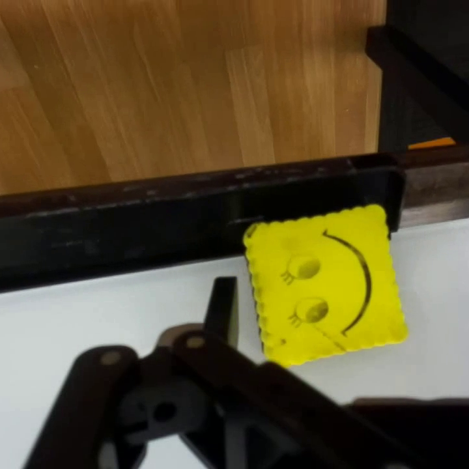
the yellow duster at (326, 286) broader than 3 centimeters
yes
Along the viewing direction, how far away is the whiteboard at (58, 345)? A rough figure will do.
18 centimeters
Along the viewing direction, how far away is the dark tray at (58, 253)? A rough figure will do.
18 centimeters
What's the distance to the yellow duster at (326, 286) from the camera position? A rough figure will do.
17 centimeters
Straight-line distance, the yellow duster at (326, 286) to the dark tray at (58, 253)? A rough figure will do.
10 centimeters
